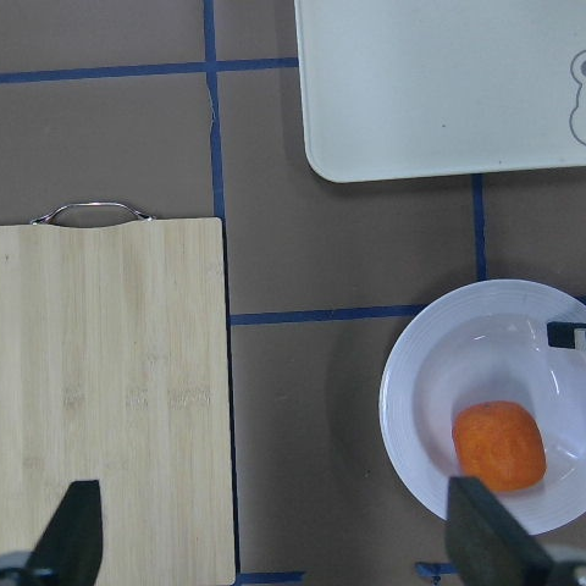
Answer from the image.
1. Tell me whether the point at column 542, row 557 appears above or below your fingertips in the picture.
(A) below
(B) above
A
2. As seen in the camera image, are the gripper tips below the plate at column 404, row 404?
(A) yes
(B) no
A
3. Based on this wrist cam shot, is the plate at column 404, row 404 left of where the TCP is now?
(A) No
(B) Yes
A
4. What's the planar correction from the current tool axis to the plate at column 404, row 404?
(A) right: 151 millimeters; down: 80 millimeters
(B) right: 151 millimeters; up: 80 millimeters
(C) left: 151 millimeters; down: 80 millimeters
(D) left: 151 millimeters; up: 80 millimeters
A
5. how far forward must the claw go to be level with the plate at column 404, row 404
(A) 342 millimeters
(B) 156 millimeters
A
